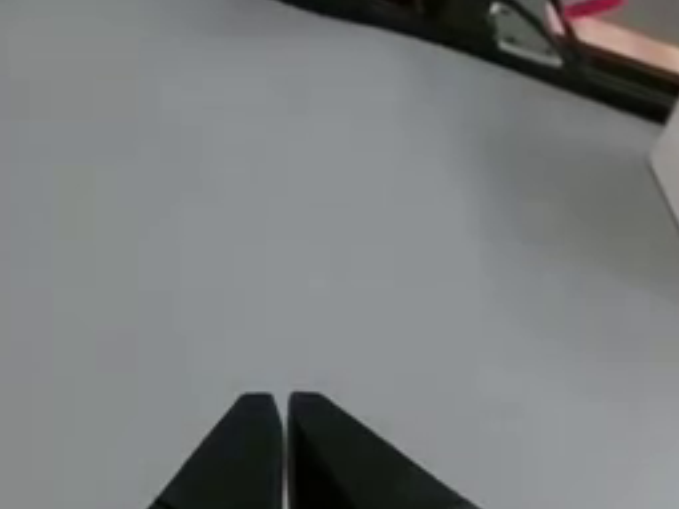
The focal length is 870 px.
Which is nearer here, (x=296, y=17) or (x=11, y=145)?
(x=11, y=145)

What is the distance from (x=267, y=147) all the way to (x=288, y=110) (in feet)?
0.161

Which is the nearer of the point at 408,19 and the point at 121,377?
the point at 121,377

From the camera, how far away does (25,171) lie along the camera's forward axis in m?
0.418

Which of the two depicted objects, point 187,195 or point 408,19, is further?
point 408,19

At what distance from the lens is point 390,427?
1.219ft

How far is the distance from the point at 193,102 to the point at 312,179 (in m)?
0.090

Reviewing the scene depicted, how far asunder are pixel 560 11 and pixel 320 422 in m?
0.651

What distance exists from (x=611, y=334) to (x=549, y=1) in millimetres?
306

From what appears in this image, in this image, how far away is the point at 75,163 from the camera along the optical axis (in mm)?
436

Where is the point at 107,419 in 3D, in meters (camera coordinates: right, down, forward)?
(-0.089, 0.063, 0.324)

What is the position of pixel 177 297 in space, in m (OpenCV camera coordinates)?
(-0.074, 0.019, 0.388)

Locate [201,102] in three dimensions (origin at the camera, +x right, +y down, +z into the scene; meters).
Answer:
(-0.084, -0.091, 0.520)

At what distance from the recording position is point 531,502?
1.201ft

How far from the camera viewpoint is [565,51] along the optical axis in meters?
0.694

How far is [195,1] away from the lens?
2.030ft

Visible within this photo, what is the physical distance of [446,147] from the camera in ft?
1.870

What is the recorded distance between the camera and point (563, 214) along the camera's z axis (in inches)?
21.79

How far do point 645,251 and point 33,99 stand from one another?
36.9cm

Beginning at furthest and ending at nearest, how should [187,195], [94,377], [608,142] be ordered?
[608,142]
[187,195]
[94,377]

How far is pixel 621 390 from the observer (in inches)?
17.37

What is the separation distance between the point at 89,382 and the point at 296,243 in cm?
14.7

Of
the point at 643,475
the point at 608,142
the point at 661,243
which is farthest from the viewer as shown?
the point at 608,142
